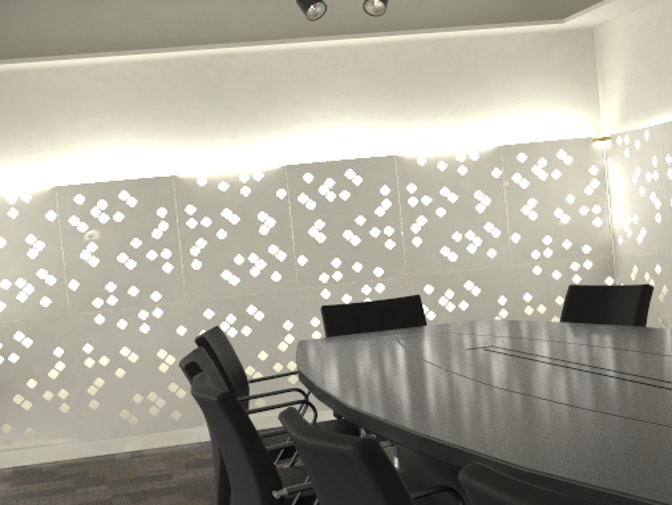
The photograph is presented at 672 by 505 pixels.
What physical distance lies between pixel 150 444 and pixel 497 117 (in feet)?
8.52

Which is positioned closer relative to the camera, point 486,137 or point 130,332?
point 130,332

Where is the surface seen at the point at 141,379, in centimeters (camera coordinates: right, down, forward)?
(-100, 65, 597)

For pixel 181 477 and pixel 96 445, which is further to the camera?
pixel 96 445

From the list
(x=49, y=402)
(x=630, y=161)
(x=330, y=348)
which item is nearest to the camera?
(x=330, y=348)

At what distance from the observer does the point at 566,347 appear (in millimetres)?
3384

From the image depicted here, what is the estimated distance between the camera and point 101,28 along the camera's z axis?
6.07m

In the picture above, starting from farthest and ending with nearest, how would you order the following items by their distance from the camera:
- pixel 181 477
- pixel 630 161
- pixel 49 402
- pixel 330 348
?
pixel 630 161, pixel 49 402, pixel 181 477, pixel 330 348

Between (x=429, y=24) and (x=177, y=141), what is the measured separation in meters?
1.53

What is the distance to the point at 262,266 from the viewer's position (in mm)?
6272

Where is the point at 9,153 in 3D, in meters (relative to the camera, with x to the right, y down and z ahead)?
(-1.67, -0.51, 5.95)

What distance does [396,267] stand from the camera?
6.31 meters

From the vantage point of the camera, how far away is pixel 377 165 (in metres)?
6.27

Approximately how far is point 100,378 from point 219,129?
1445 mm

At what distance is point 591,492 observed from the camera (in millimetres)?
1715

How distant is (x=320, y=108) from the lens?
20.8 ft

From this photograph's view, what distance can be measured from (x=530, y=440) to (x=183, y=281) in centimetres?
410

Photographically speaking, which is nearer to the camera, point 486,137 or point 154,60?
point 154,60

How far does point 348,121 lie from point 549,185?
1.15 metres

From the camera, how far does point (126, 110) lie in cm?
610

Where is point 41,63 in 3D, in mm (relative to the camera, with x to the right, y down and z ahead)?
(-1466, -944, 5814)

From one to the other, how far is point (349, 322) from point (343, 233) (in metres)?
1.59

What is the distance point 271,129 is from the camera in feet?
20.6
